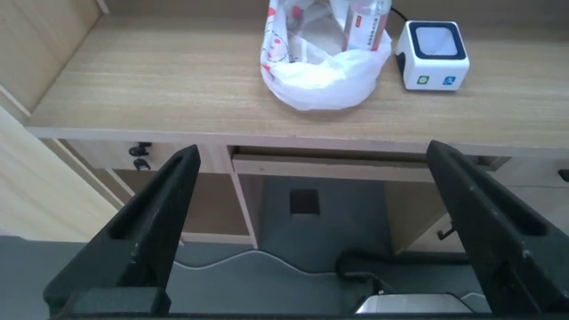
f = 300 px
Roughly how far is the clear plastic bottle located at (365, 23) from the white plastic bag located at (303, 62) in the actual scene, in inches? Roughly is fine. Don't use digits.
four inches
